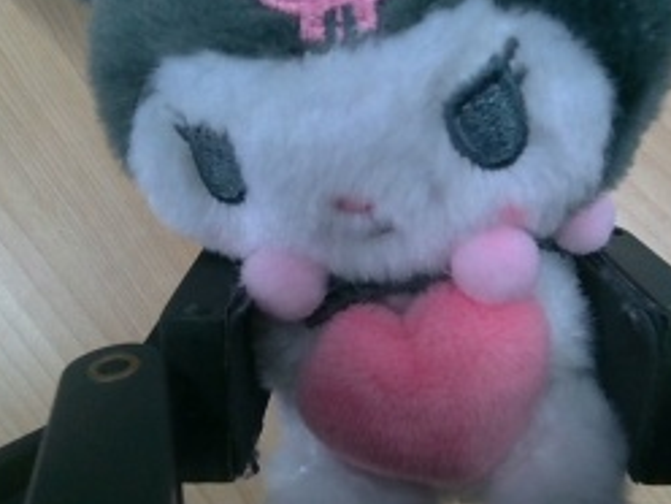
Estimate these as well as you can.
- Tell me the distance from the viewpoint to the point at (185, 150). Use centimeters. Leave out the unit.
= 7.5
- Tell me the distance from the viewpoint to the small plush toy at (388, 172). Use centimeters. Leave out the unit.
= 6.9
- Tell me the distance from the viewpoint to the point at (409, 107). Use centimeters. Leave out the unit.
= 6.6
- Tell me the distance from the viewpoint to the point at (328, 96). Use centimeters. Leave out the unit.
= 6.7
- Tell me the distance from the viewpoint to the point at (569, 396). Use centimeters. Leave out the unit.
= 8.0
